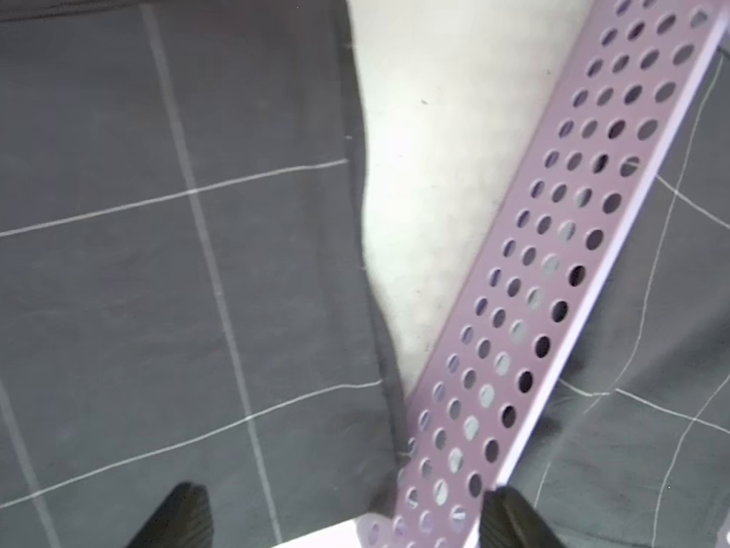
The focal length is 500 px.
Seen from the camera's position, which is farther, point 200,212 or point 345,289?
point 345,289

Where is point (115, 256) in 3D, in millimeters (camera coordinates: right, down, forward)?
(-97, -7, 188)

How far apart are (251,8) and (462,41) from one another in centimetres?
9.7

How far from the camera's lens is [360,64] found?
209 mm

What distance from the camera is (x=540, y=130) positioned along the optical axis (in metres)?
0.246

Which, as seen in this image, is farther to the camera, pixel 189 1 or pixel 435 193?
pixel 435 193

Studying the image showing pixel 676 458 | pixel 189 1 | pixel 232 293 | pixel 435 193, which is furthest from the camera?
pixel 676 458

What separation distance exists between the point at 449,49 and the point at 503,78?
0.032 meters

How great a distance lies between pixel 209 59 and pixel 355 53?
0.062m

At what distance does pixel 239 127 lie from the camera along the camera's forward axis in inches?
7.53

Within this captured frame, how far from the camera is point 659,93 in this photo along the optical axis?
7.58 inches

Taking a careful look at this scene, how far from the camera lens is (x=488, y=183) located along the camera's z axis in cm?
24.8

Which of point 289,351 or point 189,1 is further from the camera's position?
point 289,351

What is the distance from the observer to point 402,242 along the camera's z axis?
23.8 cm

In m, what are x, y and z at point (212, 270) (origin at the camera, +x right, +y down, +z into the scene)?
(-0.063, -0.002, 0.202)

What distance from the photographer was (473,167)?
0.242 meters

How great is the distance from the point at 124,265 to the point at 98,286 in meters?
0.012

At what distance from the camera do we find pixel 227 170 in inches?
7.64

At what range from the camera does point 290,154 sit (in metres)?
0.201

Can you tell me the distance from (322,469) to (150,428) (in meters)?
0.078

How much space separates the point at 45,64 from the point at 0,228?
58mm

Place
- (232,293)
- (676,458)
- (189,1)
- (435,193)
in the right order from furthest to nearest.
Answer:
(676,458)
(435,193)
(232,293)
(189,1)

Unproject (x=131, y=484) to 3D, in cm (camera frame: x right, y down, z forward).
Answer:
(-9.9, 8.3, 21.2)
